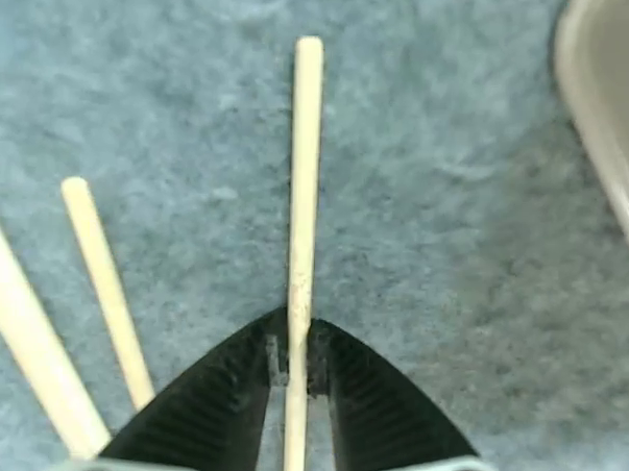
[request] How far is the point at <442, 262> from where the picture was taken? Tell me briefly.
[reply] I'd estimate 11.3 centimetres.
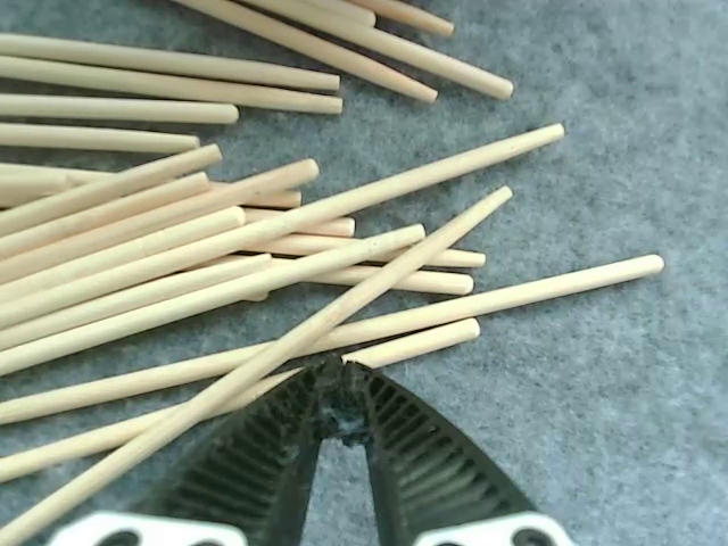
[request] How far is the point at <341, 199> from where the picture was taken? Tell me briefly.
[reply] I'd estimate 13.6 centimetres.
